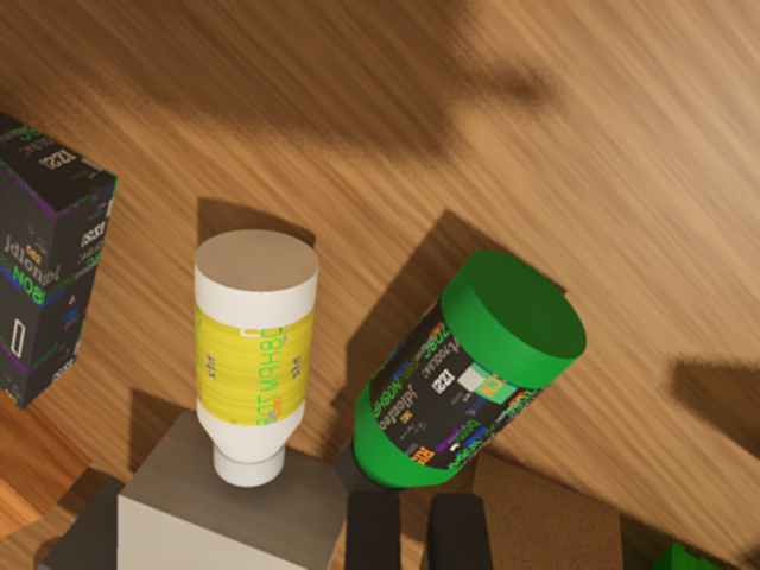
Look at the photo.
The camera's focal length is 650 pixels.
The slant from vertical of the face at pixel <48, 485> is 0 degrees.
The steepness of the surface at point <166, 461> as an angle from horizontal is 90 degrees.
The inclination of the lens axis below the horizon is 57 degrees.
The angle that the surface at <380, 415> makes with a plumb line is 46 degrees.
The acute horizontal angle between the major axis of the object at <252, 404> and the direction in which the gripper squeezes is 84 degrees.
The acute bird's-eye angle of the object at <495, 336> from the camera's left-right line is 59 degrees.
